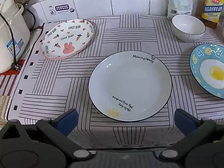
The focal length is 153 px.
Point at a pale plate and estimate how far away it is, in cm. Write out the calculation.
Position in the image: (130, 85)
Edges: (88, 86), (172, 86)
Size in the image = 172 - 88 = 84 px
Real size: about 21.0 cm
Depth = focal length * real size / size in the image = 153 * 21.0 / 84 = 38.2 cm
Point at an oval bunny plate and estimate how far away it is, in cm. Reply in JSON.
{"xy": [67, 38], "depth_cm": 52.3}
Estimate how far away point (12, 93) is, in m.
0.407
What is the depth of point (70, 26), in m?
0.543
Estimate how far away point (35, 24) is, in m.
0.594
